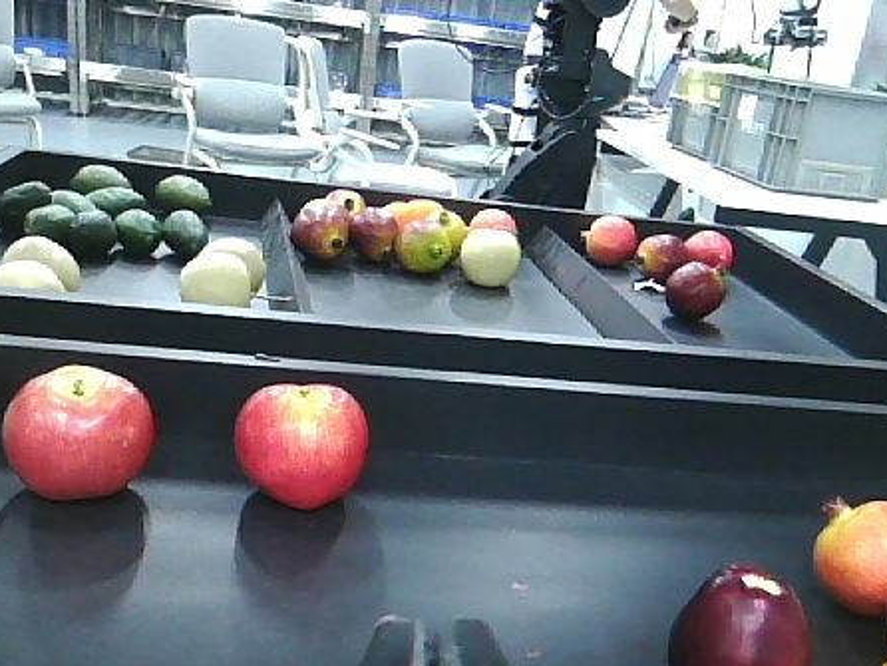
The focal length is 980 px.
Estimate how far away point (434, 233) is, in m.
1.373
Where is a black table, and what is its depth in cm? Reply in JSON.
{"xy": [158, 657], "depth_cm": 55.6}
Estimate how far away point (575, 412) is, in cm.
85.3
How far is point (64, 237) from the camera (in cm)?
122.9
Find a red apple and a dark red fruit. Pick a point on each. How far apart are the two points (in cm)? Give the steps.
Red apple: pixel (78, 432), depth: about 66.1 cm
Dark red fruit: pixel (742, 641), depth: about 53.4 cm
Offset across the image: about 42.1 cm
Depth offset = 66.1 - 53.4 = 12.7 cm
Distance = sqrt(offset across the image^2 + depth offset^2) = sqrt(42.1^2 + 12.7^2) = 44.0 cm
